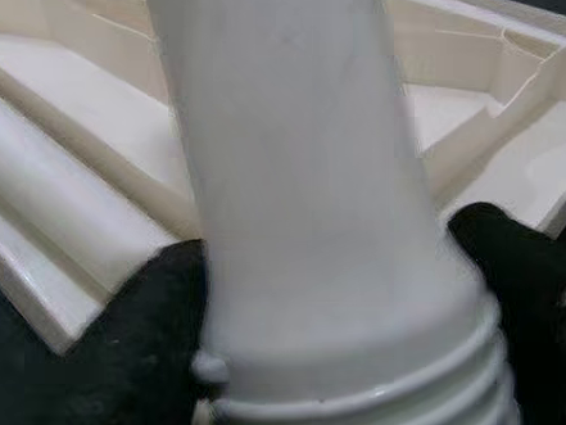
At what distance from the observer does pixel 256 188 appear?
0.240 feet

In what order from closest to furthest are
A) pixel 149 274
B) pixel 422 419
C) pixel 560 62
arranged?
pixel 422 419, pixel 149 274, pixel 560 62

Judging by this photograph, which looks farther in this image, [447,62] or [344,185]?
[447,62]

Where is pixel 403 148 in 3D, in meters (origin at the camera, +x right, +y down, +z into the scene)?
(0.018, -0.009, 0.075)

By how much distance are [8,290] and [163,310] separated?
0.410 feet

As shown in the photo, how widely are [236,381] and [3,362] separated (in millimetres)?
121

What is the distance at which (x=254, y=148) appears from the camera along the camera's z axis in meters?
0.07

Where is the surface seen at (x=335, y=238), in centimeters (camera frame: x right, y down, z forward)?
(0.7, 0.3, 7.1)

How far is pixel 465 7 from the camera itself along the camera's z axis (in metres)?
0.33

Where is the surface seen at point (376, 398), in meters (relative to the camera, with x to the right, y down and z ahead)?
(0.012, 0.023, 0.064)

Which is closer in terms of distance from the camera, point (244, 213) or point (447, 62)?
point (244, 213)

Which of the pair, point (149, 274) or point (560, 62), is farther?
point (560, 62)

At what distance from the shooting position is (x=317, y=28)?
7.0cm

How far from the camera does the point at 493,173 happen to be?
233 millimetres

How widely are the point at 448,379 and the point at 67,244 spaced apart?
13.2 centimetres

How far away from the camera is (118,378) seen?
0.205ft

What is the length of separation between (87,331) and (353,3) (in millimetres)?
57

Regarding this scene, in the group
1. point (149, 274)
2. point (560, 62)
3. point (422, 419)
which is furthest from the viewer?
point (560, 62)

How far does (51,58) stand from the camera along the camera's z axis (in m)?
0.29

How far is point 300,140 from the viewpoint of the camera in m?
0.07

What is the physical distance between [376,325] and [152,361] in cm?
2.9

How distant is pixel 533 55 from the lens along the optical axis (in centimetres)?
28.0
